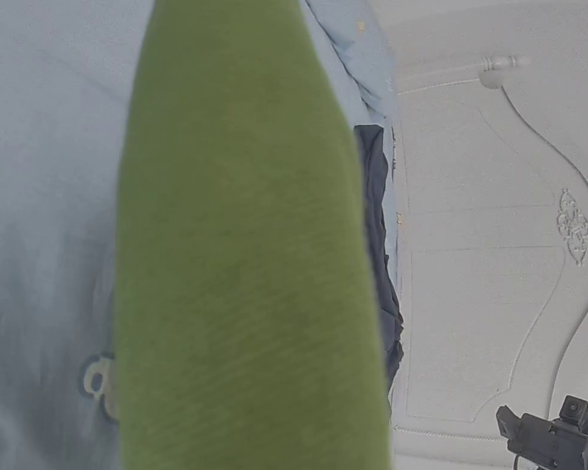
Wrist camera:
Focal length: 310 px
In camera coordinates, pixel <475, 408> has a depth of 0.710 m.
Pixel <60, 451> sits 0.090 m from the camera.
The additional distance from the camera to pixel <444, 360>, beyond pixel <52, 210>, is 0.691 m.
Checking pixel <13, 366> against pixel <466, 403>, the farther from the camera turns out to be pixel <466, 403>.
